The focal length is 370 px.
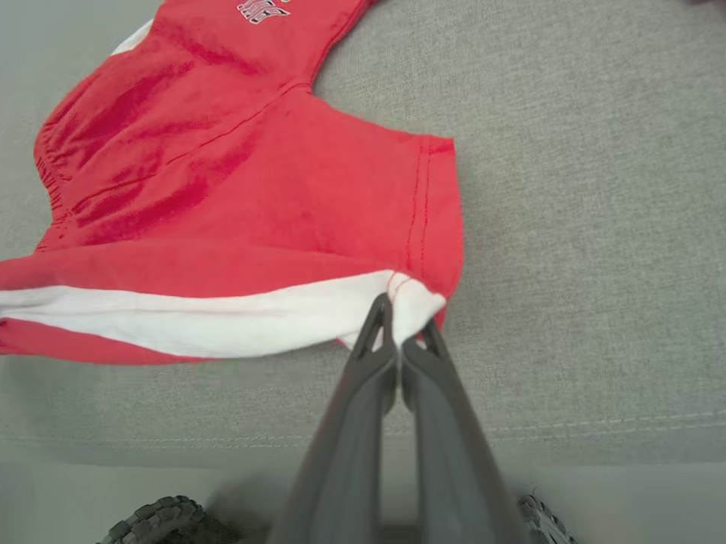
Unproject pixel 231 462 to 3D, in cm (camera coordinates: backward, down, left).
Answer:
(-23.4, 11.7, 8.1)

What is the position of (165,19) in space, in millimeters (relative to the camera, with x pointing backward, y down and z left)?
(-275, -186, 145)

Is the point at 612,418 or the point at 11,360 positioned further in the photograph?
the point at 11,360

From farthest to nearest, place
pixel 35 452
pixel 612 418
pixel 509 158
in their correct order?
1. pixel 35 452
2. pixel 509 158
3. pixel 612 418

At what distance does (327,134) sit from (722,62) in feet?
0.66

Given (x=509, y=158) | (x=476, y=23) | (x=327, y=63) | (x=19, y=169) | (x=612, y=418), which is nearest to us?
(x=612, y=418)

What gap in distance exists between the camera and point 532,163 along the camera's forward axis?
188 mm

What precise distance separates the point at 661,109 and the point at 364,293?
0.17m

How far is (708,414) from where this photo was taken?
0.15 m

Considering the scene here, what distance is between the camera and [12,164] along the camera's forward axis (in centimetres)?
36.5

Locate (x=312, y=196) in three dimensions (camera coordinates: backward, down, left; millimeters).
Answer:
(-202, -40, 27)

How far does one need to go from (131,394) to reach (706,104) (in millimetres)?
375

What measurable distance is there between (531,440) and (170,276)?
0.20 m

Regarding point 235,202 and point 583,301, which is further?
point 235,202

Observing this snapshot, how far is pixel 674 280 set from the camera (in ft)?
0.52

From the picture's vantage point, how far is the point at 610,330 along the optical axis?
16.6 cm

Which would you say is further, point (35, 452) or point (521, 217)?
point (35, 452)

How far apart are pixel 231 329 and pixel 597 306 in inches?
6.74

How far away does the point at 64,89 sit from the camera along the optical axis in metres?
0.36

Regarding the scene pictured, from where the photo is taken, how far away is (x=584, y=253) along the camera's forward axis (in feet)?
0.57

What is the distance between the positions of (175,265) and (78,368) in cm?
16.2

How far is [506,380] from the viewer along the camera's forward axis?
0.18 metres

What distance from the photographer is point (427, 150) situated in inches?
7.34
